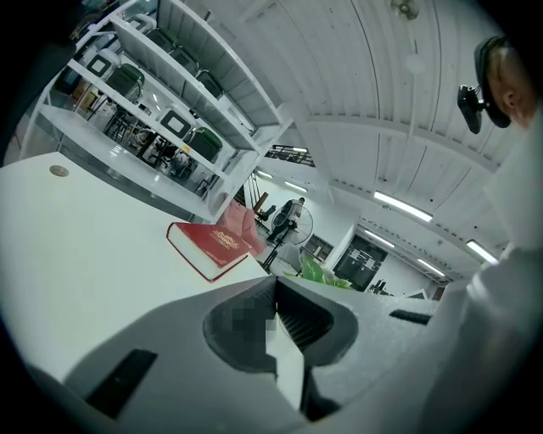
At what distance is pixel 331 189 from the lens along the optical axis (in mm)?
3699

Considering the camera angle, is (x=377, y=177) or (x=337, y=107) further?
(x=377, y=177)

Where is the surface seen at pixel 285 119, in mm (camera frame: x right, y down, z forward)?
(176, -1426, 1657)

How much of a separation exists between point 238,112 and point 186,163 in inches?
120.42

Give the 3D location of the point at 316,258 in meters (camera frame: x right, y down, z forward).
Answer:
(1.349, 1.409, 3.857)

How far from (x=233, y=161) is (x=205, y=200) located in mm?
625

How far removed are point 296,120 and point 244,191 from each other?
3.476 meters

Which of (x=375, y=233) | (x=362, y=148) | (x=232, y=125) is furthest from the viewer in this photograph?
(x=375, y=233)

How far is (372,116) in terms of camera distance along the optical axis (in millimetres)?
1253

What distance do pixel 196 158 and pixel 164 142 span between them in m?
2.476

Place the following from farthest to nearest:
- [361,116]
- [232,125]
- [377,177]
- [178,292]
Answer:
1. [377,177]
2. [361,116]
3. [232,125]
4. [178,292]

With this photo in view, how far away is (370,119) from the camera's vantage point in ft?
4.165

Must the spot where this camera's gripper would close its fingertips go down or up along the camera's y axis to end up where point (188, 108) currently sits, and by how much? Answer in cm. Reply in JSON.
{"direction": "up", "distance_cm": 123.0}

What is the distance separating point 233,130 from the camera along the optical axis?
1.088 m

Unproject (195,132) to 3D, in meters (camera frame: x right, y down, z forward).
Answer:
(-0.663, -0.693, 0.881)

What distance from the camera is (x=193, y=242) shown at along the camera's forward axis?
256 millimetres

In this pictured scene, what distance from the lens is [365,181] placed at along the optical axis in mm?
2596

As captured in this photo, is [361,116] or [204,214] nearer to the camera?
[204,214]

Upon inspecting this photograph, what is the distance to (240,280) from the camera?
32.6cm

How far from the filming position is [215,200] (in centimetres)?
154.5

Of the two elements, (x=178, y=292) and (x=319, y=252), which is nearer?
(x=178, y=292)

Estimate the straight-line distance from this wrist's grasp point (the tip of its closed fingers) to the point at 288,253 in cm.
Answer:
177.3

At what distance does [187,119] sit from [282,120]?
91.4 centimetres

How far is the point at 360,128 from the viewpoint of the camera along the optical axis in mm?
1397

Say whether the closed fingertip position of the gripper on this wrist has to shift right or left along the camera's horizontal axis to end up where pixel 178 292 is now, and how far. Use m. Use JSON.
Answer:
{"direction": "left", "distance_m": 0.170}

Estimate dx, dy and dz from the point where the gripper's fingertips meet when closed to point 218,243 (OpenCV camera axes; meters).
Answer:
(-0.162, 0.030, 0.228)

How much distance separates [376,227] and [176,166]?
6.844 metres
